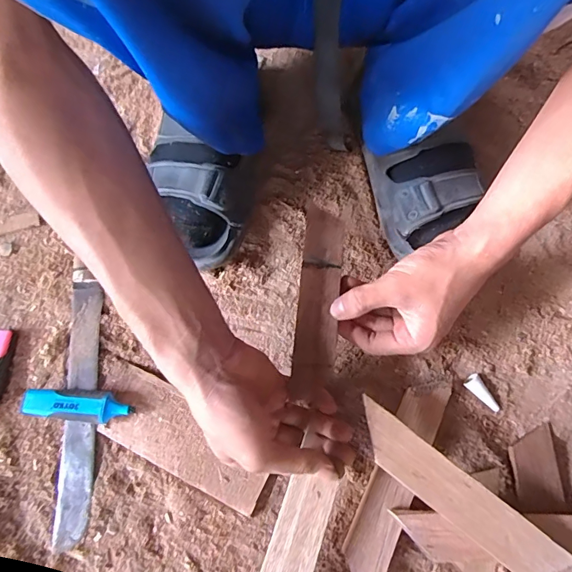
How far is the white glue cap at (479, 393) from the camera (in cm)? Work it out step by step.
Edges: (467, 377), (500, 410)
True size: about 4.2 cm
Size in pixels = sqrt((500 - 467)^2 + (410 - 377)^2) = 47 px
Focal length: about 410 px
Distance = focal length * true size / size in pixels = 410 * 4.2 / 47 = 36.6 cm
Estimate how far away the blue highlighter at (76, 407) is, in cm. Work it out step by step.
Edges: (21, 402), (133, 410)
True size: about 10.2 cm
Size in pixels = sqrt((133 - 21)^2 + (410 - 402)^2) = 112 px
Distance = focal length * true size / size in pixels = 410 * 10.2 / 112 = 37.3 cm
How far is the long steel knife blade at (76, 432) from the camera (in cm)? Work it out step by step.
Edges: (87, 269), (65, 551)
True size: about 26.2 cm
Size in pixels = sqrt((87 - 65)^2 + (551 - 269)^2) = 283 px
Distance = focal length * true size / size in pixels = 410 * 26.2 / 283 = 38.0 cm
